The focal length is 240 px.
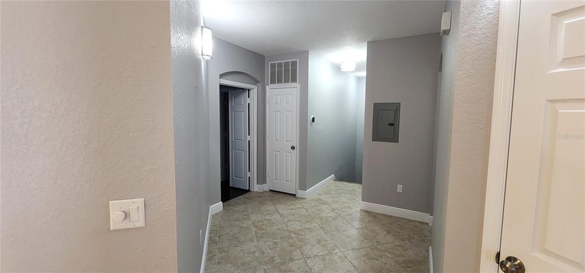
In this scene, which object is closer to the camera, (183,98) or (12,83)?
(12,83)

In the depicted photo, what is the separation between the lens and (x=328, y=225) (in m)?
3.21

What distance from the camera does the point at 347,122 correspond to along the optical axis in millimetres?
6074

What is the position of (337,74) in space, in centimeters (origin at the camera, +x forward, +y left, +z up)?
(533, -103, 140)

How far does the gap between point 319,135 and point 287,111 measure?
2.74 feet

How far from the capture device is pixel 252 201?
13.4ft

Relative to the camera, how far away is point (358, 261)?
2432 mm

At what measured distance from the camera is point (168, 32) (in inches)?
36.2

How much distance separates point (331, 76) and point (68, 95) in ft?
15.1

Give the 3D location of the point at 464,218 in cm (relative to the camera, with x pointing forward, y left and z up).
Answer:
(123, -90, -43)

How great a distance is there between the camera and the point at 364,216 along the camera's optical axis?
11.5 ft

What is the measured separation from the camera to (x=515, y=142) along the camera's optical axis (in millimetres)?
1006

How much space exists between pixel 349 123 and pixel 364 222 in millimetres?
3393

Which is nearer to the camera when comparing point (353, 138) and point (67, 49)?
point (67, 49)

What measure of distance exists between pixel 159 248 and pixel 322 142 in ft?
13.1

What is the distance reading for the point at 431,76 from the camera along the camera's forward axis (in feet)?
10.4

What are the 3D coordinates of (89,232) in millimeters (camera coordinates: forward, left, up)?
(886, 764, -361)

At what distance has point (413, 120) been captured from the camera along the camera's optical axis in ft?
10.9

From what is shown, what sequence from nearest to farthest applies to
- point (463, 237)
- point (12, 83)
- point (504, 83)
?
point (12, 83), point (504, 83), point (463, 237)

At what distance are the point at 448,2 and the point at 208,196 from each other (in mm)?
3376

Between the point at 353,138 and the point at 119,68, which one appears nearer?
the point at 119,68

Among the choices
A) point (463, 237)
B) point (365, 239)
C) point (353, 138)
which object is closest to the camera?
point (463, 237)

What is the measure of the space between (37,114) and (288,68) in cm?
375
